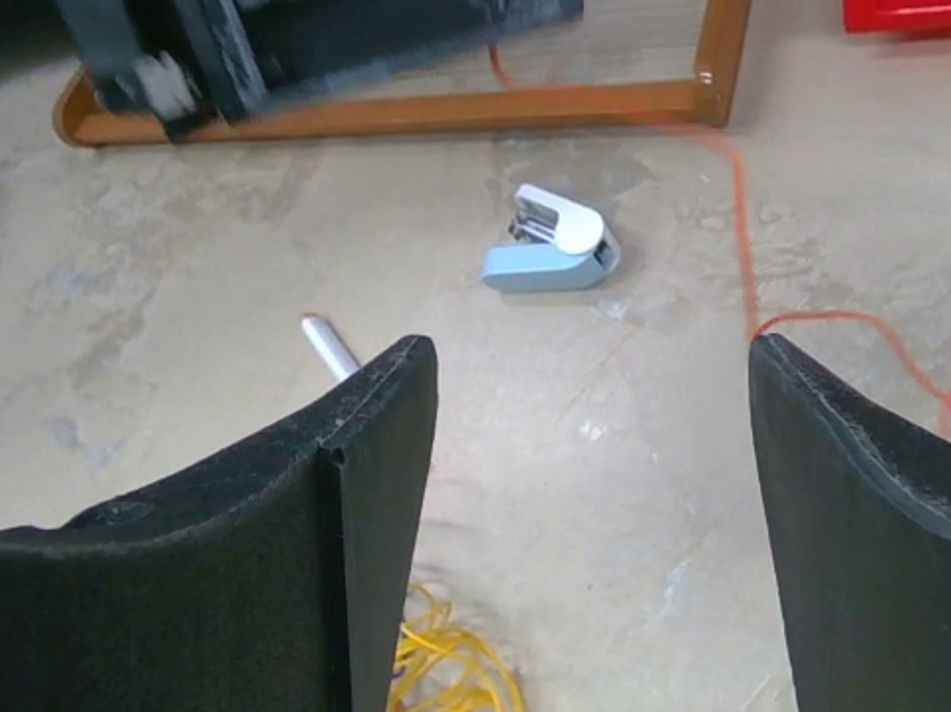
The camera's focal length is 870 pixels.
| lateral correction for the stapler | left |
